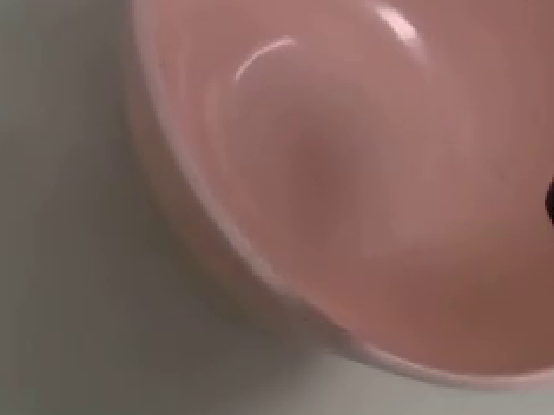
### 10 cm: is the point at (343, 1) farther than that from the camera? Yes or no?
yes

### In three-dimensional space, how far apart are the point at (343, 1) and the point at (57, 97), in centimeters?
9.3

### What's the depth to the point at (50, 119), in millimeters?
212

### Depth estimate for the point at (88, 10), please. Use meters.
0.225

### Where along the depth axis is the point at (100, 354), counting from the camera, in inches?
7.9

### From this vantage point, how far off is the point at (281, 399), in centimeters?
22.1

